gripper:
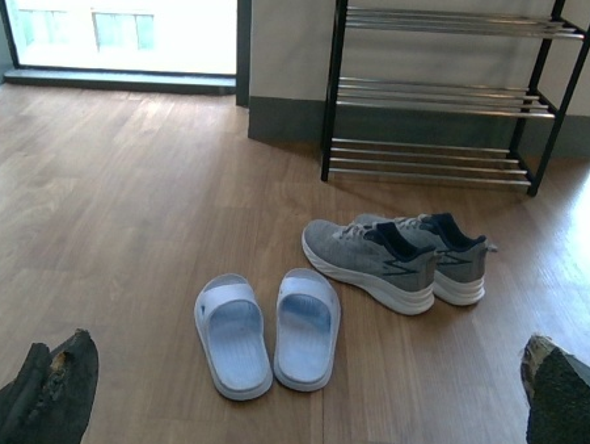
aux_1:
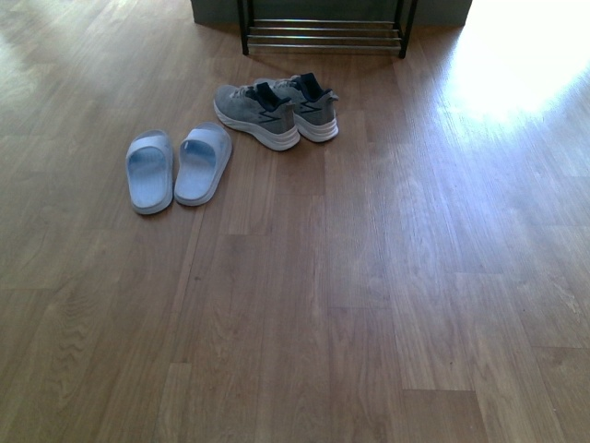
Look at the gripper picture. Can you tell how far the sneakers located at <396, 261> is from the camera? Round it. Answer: 83 cm.
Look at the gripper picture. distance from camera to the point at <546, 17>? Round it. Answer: 120 cm.
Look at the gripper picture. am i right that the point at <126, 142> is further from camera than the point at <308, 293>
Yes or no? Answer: Yes.
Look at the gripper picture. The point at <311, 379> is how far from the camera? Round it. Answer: 68 cm.
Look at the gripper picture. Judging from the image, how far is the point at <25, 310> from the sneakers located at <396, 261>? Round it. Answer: 59 cm.
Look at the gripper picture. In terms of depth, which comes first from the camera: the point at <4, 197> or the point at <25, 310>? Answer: The point at <25, 310>.
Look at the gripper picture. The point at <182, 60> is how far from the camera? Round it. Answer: 190 cm.
